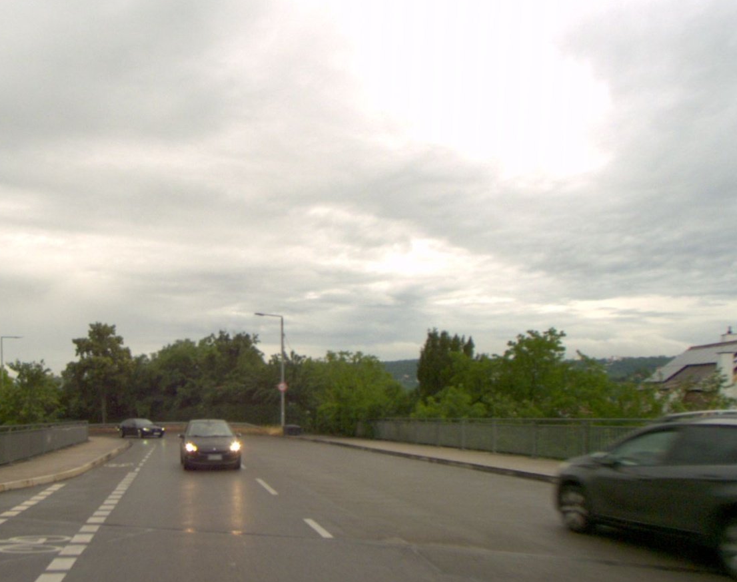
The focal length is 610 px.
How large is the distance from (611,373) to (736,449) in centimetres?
3095

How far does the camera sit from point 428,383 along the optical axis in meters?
40.2

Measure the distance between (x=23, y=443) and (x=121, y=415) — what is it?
44.7 metres

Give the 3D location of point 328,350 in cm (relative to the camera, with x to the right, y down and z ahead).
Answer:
(-425, 573, 6280)

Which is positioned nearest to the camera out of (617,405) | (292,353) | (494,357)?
(617,405)

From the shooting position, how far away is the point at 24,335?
4339cm

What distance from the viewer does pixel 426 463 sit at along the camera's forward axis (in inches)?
820

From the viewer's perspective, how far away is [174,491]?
39.4 ft

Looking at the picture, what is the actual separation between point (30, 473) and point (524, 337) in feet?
89.1

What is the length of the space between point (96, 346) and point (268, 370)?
59.4 feet

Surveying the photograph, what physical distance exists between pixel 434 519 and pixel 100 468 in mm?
13266

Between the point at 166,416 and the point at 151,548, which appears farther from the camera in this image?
the point at 166,416

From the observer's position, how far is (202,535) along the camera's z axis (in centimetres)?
768

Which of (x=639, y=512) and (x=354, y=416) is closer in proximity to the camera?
(x=639, y=512)

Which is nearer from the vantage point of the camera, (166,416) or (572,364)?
(572,364)

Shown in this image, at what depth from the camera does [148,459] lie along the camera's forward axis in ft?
69.7

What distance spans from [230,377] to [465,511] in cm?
4397

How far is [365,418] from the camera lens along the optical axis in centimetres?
3621

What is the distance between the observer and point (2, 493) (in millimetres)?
10861

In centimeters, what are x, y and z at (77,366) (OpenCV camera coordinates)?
(-2699, 620, 5248)

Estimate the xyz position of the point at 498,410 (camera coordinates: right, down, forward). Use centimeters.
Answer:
(561, 560, 3072)

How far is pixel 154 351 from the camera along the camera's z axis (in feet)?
187

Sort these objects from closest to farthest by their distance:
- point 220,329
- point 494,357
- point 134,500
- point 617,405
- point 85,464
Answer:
point 134,500 < point 85,464 < point 617,405 < point 494,357 < point 220,329
